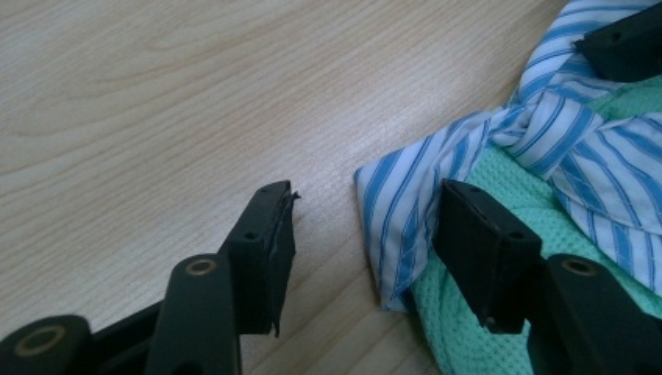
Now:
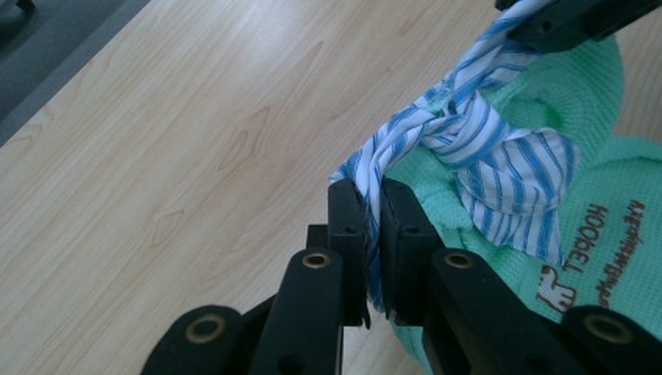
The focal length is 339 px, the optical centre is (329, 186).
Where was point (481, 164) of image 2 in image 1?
moved
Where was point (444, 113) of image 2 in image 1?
moved
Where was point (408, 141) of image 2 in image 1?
moved
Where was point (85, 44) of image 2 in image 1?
out of view
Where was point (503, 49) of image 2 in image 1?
moved
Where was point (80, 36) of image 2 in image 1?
out of view
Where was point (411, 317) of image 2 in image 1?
on the gripper
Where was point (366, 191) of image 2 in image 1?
moved
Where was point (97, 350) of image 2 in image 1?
out of view
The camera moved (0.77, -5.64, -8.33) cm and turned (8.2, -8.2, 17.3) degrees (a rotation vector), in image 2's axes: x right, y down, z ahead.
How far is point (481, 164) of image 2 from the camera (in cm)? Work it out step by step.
Match in image 1: it moved, so can't triangulate
Depth ~ 10.4 cm
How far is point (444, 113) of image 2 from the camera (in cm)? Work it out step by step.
Match in image 1: it moved, so can't triangulate
Depth ~ 9.5 cm
